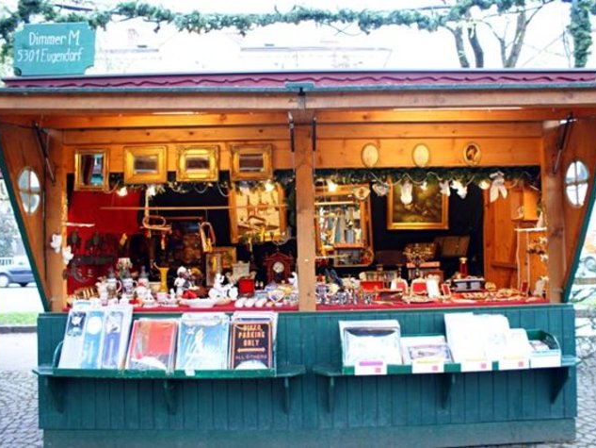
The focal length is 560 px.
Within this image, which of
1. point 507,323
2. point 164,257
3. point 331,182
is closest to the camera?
point 507,323

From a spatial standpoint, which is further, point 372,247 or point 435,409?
point 372,247

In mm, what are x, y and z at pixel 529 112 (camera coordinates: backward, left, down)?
(-5292, -2202, -1056)

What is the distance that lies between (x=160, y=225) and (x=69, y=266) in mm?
1451

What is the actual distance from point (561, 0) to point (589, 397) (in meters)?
6.99

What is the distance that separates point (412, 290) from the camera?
6.03m

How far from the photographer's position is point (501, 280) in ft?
23.5

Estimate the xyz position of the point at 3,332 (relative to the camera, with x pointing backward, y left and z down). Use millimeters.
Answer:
(-11922, 6200, 2279)

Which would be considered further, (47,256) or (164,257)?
(164,257)

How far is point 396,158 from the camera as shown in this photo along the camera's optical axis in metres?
5.48

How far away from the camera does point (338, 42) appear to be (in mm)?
20476

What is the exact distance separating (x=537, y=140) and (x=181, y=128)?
3.50 meters

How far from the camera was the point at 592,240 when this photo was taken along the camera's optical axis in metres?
18.9

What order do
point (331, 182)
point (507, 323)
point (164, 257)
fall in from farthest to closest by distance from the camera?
point (164, 257), point (331, 182), point (507, 323)

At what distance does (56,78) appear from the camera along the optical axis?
5198mm

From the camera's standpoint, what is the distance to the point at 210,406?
4.93 m

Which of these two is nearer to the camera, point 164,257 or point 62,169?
point 62,169

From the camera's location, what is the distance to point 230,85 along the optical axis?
5.08 meters

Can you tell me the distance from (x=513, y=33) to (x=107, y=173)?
432 inches

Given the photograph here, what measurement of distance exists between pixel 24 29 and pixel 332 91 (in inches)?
122

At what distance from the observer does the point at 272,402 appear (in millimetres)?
4911

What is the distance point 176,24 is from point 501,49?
794 centimetres

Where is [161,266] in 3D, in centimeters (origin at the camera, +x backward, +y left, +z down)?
(-766, 186, 58)
